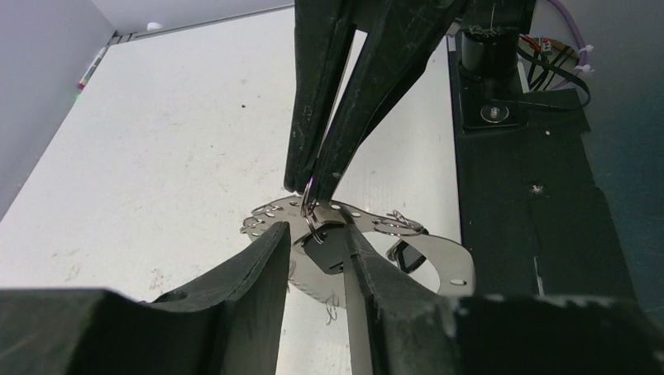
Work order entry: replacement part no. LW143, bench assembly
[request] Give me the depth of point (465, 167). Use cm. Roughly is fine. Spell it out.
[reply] Forty centimetres
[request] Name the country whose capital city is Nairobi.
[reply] Nairobi is the capital of Kenya.
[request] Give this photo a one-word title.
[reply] Grippers
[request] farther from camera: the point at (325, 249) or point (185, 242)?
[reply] Point (185, 242)
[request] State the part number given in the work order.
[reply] The part number in the work order is LW143.
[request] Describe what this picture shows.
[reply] Black gripper fingers reach in from the top and bottom of the view around a small shiny metal piece, above a flat grey plate with cut-outs on a white table.
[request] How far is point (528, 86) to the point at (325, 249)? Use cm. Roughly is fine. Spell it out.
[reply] Forty centimetres
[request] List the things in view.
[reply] black gripper fingers, shiny metal piece, grey plate, white tabletop, cables
